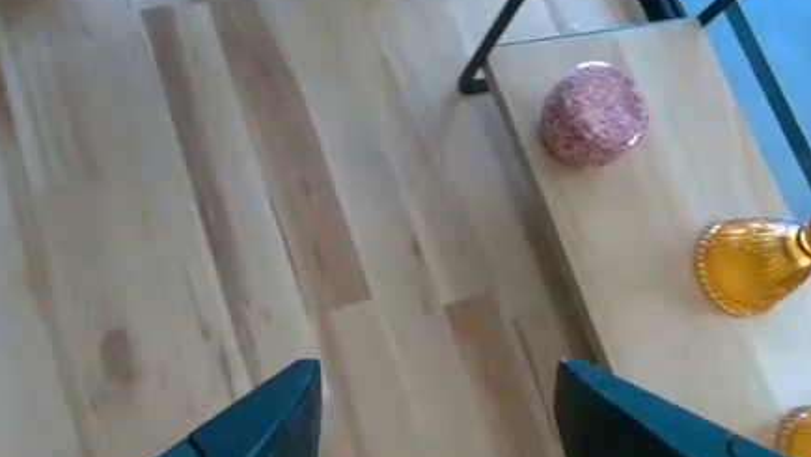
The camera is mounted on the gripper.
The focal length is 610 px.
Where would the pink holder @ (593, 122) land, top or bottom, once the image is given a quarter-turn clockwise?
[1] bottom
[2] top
[1]
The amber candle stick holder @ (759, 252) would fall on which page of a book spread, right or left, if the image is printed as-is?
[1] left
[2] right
[2]
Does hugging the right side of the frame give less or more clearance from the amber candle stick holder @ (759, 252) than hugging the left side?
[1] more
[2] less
[2]
